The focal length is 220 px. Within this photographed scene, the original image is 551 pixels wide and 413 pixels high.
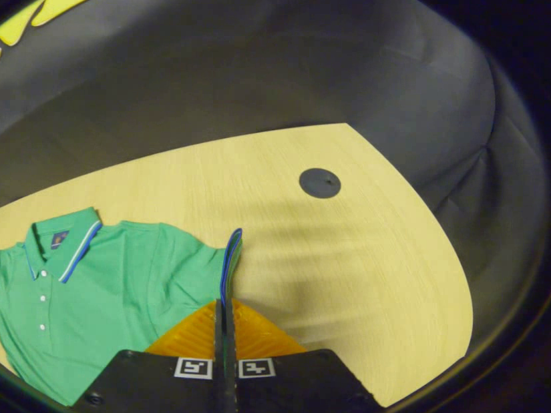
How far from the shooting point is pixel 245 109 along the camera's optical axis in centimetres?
28.1

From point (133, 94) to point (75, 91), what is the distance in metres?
0.087

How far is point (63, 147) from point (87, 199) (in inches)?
4.43

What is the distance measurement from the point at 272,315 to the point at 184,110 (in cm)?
29.6

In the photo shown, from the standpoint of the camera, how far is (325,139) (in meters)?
0.330

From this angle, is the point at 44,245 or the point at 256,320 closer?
the point at 256,320

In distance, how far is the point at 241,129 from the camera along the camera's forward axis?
1.028 feet

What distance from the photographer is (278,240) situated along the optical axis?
0.696 feet

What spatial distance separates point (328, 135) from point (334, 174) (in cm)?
10.8

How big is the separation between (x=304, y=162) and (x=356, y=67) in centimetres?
20.0

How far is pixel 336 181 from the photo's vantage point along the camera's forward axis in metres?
0.268

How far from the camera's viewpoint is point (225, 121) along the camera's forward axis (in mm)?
290

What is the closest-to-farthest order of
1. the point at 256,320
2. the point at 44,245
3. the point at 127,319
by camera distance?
the point at 256,320
the point at 127,319
the point at 44,245

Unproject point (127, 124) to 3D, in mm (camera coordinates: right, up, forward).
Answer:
(-198, 135, 227)

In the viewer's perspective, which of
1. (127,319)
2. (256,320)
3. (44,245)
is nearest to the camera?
(256,320)

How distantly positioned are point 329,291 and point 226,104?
28.5 centimetres

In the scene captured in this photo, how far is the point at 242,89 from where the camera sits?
0.248m

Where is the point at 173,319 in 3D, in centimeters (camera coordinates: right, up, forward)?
(-8.3, -11.6, 15.0)

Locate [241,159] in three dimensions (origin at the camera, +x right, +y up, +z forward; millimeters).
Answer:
(-46, 75, 290)

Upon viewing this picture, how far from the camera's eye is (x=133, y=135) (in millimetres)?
247

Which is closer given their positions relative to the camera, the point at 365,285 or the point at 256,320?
the point at 256,320

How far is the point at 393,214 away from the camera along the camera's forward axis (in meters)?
0.238

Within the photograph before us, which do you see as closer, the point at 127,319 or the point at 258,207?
the point at 127,319
